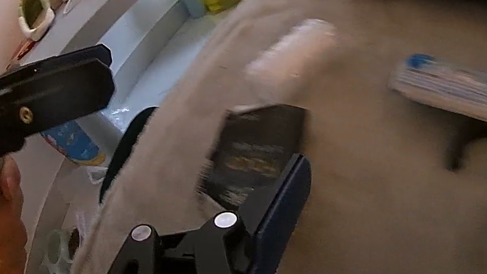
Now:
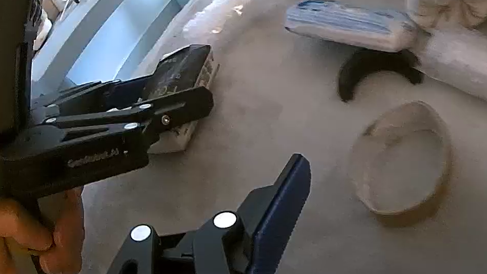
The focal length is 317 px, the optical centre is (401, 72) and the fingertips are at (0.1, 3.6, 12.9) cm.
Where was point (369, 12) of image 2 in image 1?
[482, 80]
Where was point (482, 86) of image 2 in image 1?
out of view
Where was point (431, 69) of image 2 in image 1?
out of view
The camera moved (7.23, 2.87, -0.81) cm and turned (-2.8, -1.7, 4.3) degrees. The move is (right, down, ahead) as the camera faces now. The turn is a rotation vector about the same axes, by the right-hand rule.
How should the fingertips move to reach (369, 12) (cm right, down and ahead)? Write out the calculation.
Same point in image 1: (482, 80)
Lens distortion: small
Without the rotation = (482, 80) rotated by (2.8, 1.7, -4.3) degrees = (492, 58)
Disparity in x = 492 − 369 = 123 px
Pixels from centre = 492 − 401 = 91 px
Depth = (focal length × move right − pixels from centre × move ahead) / disparity = (317 × 7.23 − 91 × (-0.81)) / 123 = (2291.91 − (-73.71)) / 123 = 2365.62 / 123 = 19.2 cm
Right of the camera = (x − centre x) × depth / focal length = (369 − 401) × 19.2 / 317 = -1.9 cm
Down from the camera = (y − centre y) × depth / focal length = (12 − 72) × 19.2 / 317 = -3.6 cm
From the fingertips = (right, down, depth) − fingertips = (-1.9, -3.6, 19.2) − (0.1, 3.6, 12.9) = (-2.0, -7.2, 6.3) cm
Is that point where the fingertips would close? no
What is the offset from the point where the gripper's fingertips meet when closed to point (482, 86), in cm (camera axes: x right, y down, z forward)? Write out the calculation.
Same point in image 1: out of view, so can't triangulate
Depth by eye ≈ 16.3 cm
Right of the camera = (x − centre x) × depth / focal length = (482 − 401) × 16.3 / 317 = 4.2 cm
Down from the camera = (y − centre y) × depth / focal length = (86 − 72) × 16.3 / 317 = 0.7 cm
From the fingertips = (right, down, depth) − fingertips = (4.2, 0.7, 16.3) − (0.1, 3.6, 12.9) = (4.1, -2.9, 3.4) cm
Is that point where the fingertips would close? no
